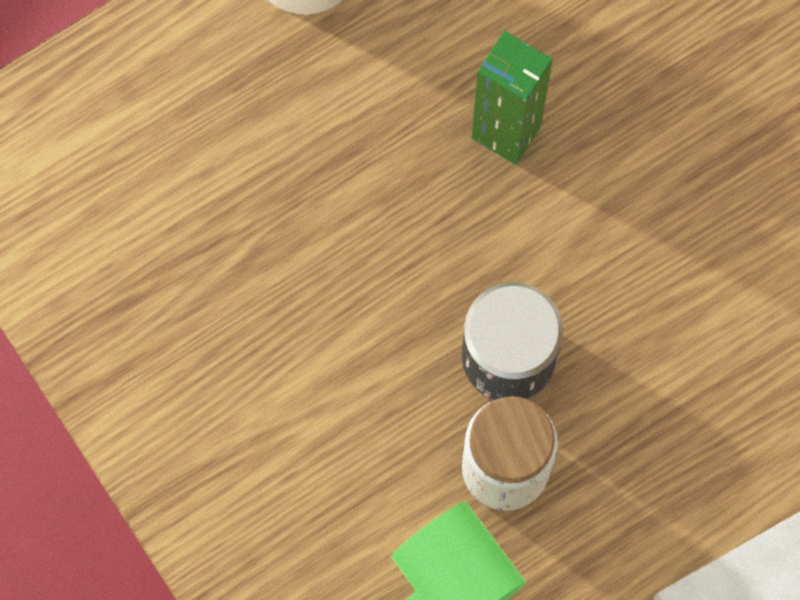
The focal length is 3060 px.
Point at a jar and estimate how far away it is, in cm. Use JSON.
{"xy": [509, 453], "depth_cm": 223.1}
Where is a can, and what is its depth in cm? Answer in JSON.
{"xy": [511, 341], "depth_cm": 228.3}
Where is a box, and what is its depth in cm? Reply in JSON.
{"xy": [510, 97], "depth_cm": 225.3}
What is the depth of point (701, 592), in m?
2.322
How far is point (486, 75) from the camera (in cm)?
223.9
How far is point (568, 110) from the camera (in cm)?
243.4
